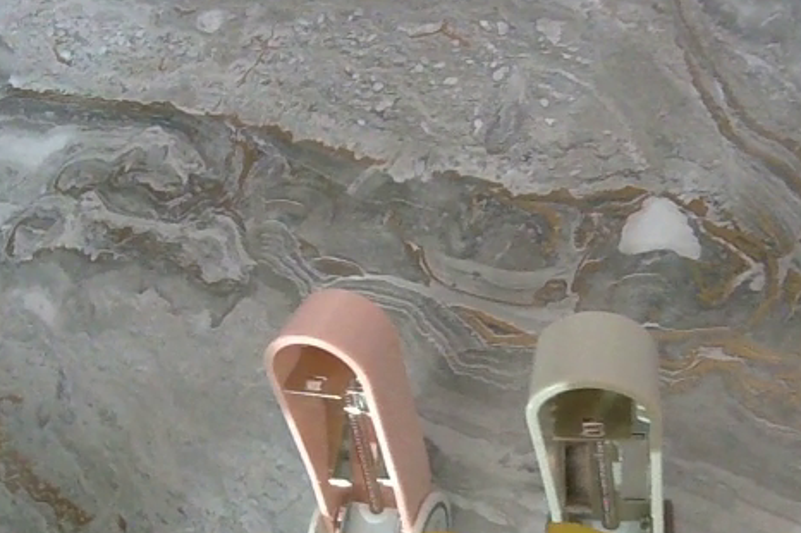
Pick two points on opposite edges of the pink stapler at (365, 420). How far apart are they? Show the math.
Actual size ~ 2.6 cm
Opposite edges: (296, 441), (413, 406)
Apparent size = sqrt((413 - 296)**2 + (441 - 406)**2) = 122 px
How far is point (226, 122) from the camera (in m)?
0.227
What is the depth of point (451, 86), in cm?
21.1
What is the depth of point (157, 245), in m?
0.218
